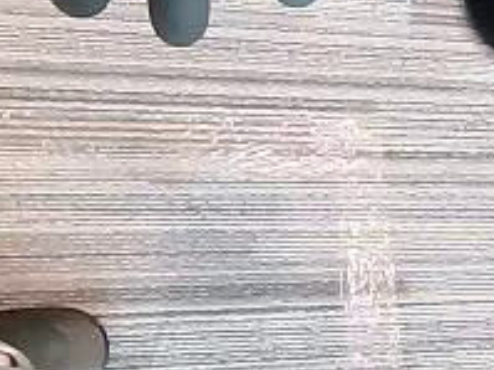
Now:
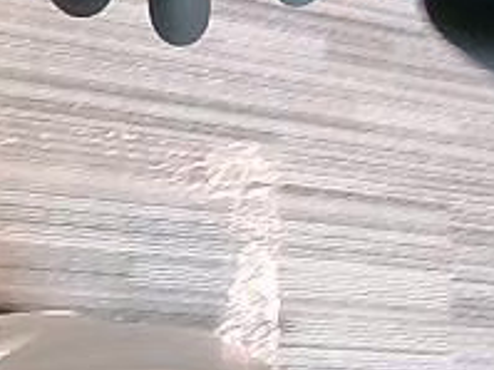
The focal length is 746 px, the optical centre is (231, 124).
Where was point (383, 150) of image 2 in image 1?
[479, 104]
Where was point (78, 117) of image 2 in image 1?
[185, 105]
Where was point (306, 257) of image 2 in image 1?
[415, 218]
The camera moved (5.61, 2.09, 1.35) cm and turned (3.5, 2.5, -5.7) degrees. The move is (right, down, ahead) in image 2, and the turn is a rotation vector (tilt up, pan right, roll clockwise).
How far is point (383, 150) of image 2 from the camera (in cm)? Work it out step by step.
In image 1: (479, 104)
Lens distortion: small
With the camera's turn undone = (479, 104) rotated by (-3.5, -2.5, 5.7) degrees = (442, 172)
Shift in x = 442 − 383 = 59 px
Pixels from centre = 442 − 231 = 211 px
Depth = (focal length × move right − pixels from centre × move ahead) / shift = (746 × 5.61 − 211 × 1.35) / 59 = (4185.06 − 284.85) / 59 = 3900.21 / 59 = 66.1 cm
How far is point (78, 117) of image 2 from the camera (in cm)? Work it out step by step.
In image 1: (185, 105)
Lens distortion: small
With the camera's turn undone = (185, 105) rotated by (-3.5, -2.5, 5.7) degrees = (152, 144)
Shift in x = 152 − 78 = 74 px
Pixels from centre = 152 − 231 = -79 px
Depth = (focal length × move right − pixels from centre × move ahead) / shift = (746 × 5.61 − (-79) × 1.35) / 74 = (4185.06 − (-106.65)) / 74 = 4291.71 / 74 = 58.0 cm
